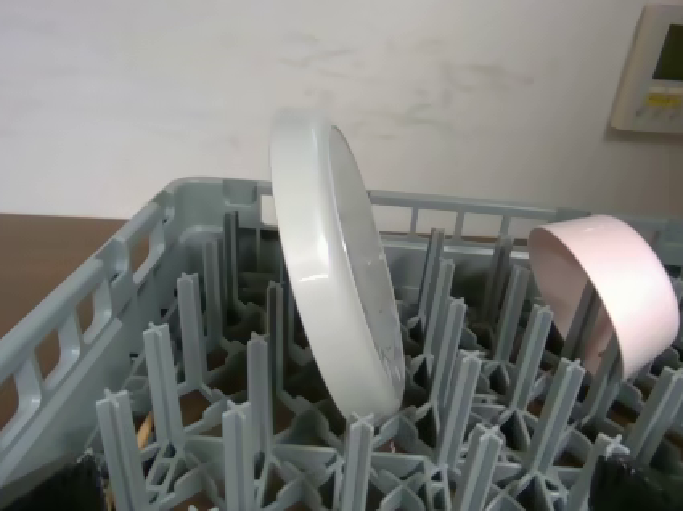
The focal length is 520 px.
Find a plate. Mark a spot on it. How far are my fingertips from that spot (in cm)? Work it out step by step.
Where the fingertips would meet: pixel (347, 480), depth ≈ 9.5 cm
Plate: pixel (339, 264), depth ≈ 22.3 cm
Ahead = object depth - fingertip depth = 22.3 - 9.5 = 12.8 cm
Right of the fingertips ≈ -0.4 cm
Down from the fingertips ≈ -4.5 cm
Distance = √(ahead² + right² + down²) = √(12.8² + (-0.4)² + (-4.5)²) = 13.6 cm
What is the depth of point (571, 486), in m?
0.301
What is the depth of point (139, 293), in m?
0.360
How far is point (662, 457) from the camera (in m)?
0.324
